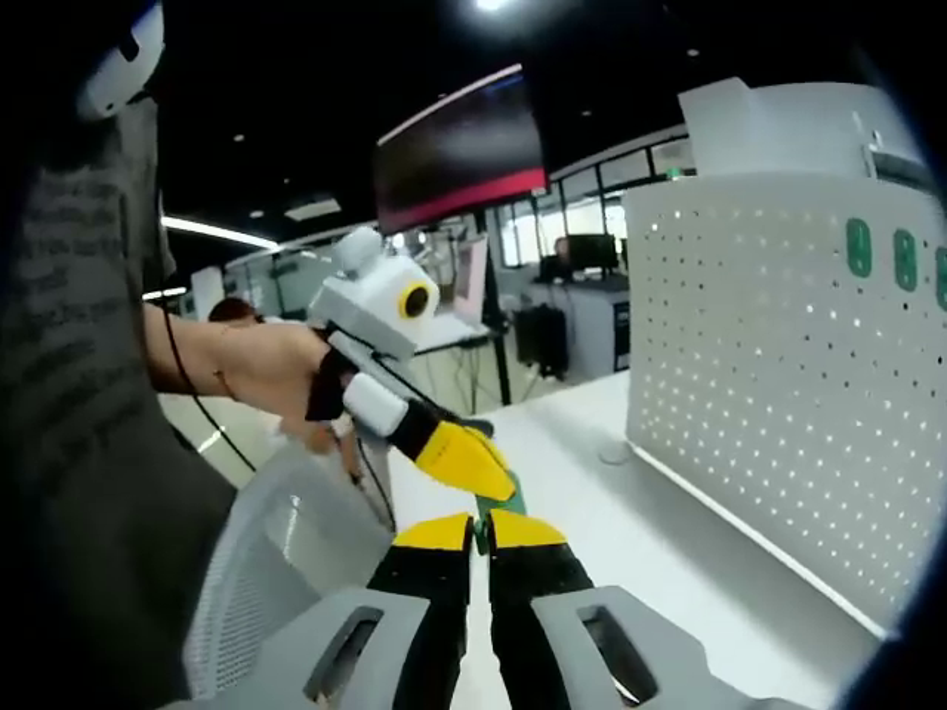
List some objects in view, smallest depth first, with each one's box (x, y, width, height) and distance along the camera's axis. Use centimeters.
- large television screen: [374, 67, 173, 167]; 59.7 cm
- black computer monitor: [567, 234, 52, 38]; 276.4 cm

